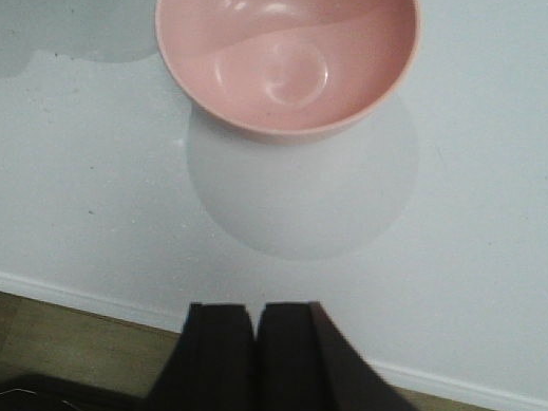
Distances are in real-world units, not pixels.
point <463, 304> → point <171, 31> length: 21.6 centimetres
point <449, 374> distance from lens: 27.2 centimetres
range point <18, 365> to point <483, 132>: 98.3 centimetres
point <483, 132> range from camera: 31.4 centimetres
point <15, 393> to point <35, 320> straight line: 15.9 centimetres
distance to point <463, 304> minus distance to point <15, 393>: -61.2 centimetres
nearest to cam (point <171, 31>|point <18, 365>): point <171, 31>
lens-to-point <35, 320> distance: 101.7 centimetres
